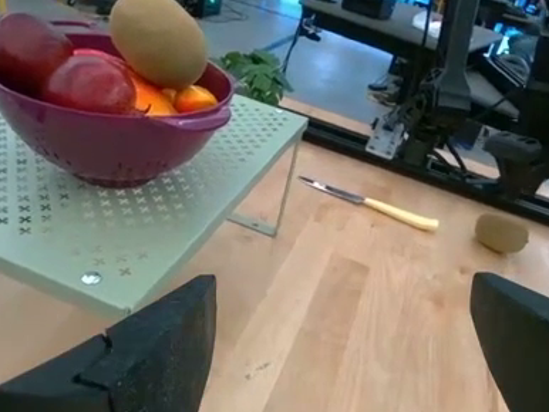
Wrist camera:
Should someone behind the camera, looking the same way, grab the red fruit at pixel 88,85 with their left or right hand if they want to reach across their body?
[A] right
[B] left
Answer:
[A] right
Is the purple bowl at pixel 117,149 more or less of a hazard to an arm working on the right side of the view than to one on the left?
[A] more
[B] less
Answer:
[B] less
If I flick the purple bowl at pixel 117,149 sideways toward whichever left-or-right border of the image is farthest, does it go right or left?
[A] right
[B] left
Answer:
[A] right
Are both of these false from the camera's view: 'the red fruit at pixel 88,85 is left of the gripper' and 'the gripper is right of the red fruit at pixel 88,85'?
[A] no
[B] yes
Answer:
[A] no
